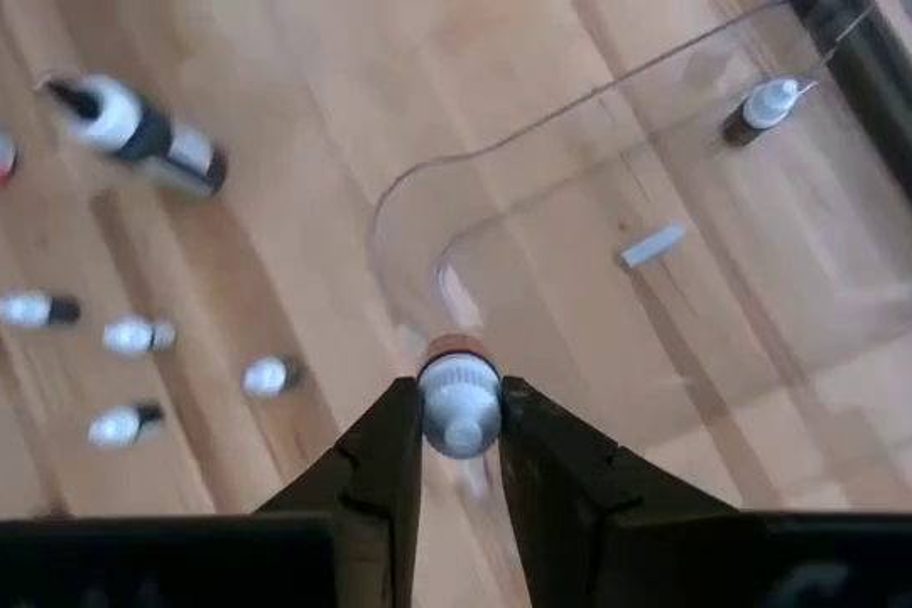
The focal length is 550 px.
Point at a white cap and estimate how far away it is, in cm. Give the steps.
Pixel: (460, 380)
Endpoints: (457, 353), (462, 458)
Apparent size = √((462 - 457)² + (458 - 353)²) = 105 px
True size ≈ 1.9 cm
Depth = focal length × true size / apparent size = 550 × 1.9 / 105 = 10.0 cm
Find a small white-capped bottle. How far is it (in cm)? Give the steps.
Pixel: (134, 336)
Endpoints: (103, 336), (174, 336)
Apparent size = 174 - 103 = 71 px
True size ≈ 3.8 cm
Depth = focal length × true size / apparent size = 550 × 3.8 / 71 = 29.4 cm
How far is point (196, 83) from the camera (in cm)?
33.2
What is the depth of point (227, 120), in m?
0.33
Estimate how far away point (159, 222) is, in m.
0.33
